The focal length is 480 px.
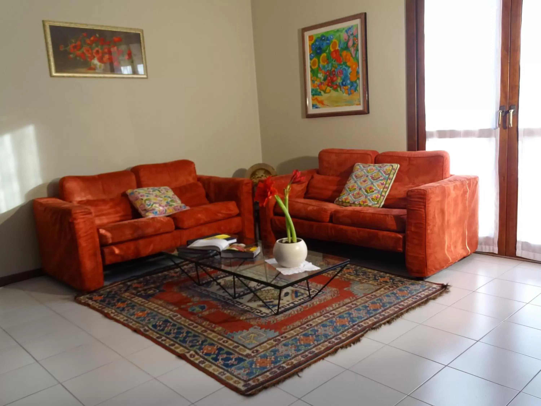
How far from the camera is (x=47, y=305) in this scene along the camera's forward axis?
3432mm

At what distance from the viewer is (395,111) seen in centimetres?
446

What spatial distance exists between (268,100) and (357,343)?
3701 mm

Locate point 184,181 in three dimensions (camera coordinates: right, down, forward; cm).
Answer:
(-86, -21, 480)

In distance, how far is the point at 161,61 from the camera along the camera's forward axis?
4.90m

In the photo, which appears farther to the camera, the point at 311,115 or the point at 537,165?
the point at 311,115

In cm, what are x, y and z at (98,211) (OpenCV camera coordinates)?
(-148, 8, 409)

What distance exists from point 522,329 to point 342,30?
10.6 feet

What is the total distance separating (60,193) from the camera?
4.10 metres

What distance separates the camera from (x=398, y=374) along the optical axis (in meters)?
2.22

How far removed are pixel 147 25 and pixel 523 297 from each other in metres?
4.09

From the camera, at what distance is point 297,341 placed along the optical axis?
2.58m

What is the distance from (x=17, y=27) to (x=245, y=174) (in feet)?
8.95

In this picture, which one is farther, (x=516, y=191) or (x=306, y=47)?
(x=306, y=47)

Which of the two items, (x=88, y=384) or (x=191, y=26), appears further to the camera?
(x=191, y=26)

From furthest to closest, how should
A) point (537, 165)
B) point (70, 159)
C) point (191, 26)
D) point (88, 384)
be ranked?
point (191, 26) > point (70, 159) > point (537, 165) > point (88, 384)

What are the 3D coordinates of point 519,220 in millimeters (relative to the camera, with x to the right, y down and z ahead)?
(1961, 135, 3758)

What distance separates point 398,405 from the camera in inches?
78.1

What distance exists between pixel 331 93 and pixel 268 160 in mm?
1243

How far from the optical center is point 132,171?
4617 millimetres

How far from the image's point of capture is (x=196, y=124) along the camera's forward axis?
5.22 m

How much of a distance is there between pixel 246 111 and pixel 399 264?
276cm

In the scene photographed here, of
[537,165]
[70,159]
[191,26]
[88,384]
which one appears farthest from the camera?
[191,26]
